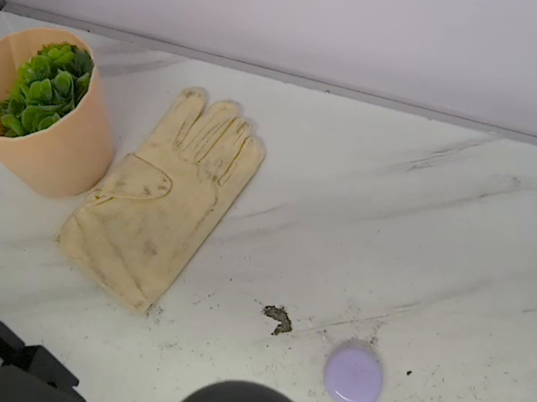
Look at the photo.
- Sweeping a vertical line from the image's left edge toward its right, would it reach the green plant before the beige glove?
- Yes
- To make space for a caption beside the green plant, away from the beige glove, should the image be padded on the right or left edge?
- Left
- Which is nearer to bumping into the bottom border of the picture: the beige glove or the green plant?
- The beige glove
